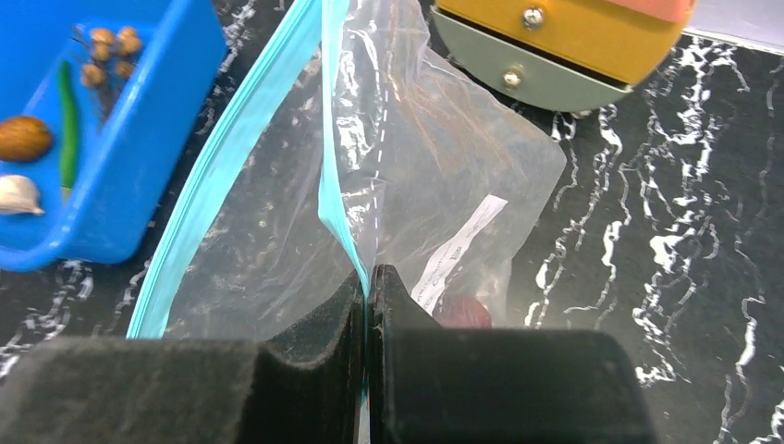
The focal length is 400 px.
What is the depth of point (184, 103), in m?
0.473
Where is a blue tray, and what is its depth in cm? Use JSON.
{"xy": [91, 228], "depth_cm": 38.3}
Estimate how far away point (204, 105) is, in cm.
52.6
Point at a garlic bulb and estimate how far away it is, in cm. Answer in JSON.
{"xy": [20, 194], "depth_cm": 46.8}
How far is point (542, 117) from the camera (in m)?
0.476
